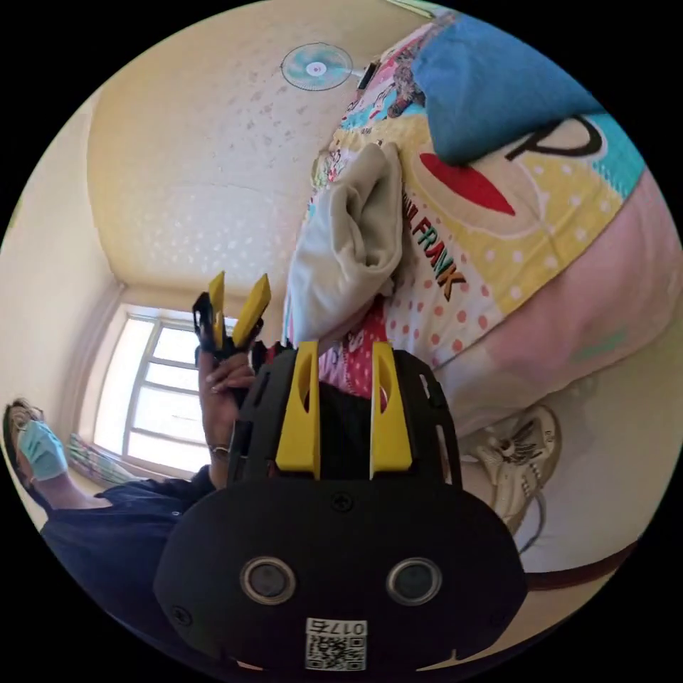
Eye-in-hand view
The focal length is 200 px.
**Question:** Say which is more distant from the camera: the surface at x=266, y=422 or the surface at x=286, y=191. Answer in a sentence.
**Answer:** As for the surface at x=266, y=422 and the surface at x=286, y=191, the farther away is the surface at x=286, y=191.

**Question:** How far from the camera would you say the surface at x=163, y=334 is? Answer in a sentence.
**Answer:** The surface at x=163, y=334 sits 179 cm from the camera.

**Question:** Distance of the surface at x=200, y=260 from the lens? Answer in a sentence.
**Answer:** The range from the camera to the surface at x=200, y=260 is 153 cm.

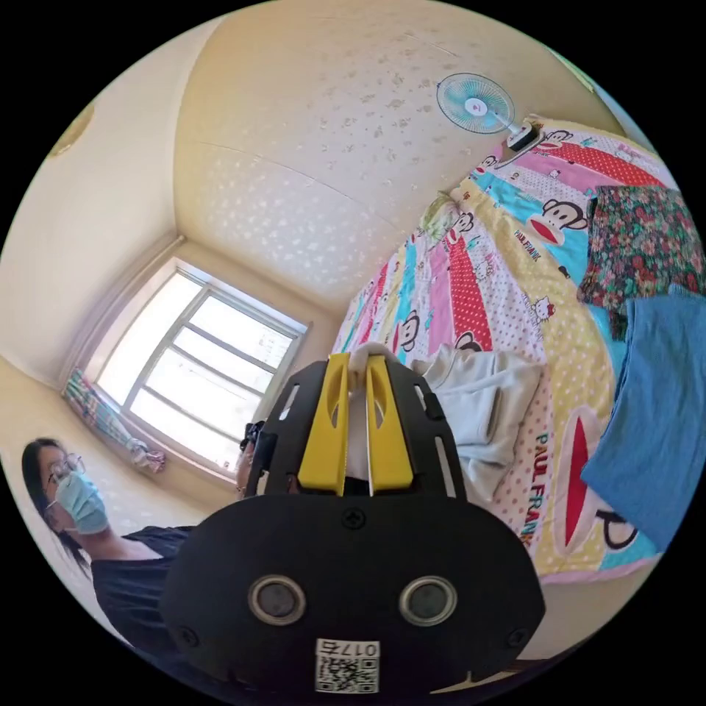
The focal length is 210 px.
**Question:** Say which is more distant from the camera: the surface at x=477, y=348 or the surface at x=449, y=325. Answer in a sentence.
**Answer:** As for the surface at x=477, y=348 and the surface at x=449, y=325, the farther away is the surface at x=449, y=325.

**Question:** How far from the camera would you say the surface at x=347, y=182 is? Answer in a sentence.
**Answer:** The surface at x=347, y=182 sits 103 cm from the camera.

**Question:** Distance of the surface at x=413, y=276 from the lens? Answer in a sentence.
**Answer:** The range from the camera to the surface at x=413, y=276 is 92 cm.

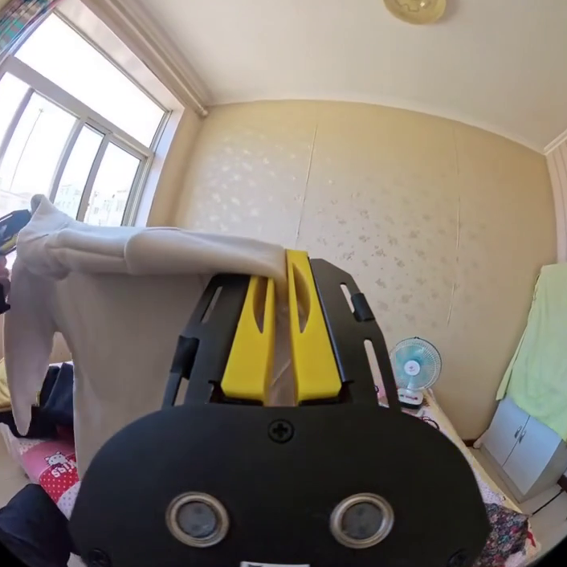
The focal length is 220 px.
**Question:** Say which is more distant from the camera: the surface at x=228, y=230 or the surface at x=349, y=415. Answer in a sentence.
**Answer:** As for the surface at x=228, y=230 and the surface at x=349, y=415, the farther away is the surface at x=228, y=230.

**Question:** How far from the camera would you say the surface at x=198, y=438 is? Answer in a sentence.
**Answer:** The surface at x=198, y=438 sits 5 cm from the camera.

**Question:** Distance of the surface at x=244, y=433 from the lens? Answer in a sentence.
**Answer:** The range from the camera to the surface at x=244, y=433 is 5 cm.

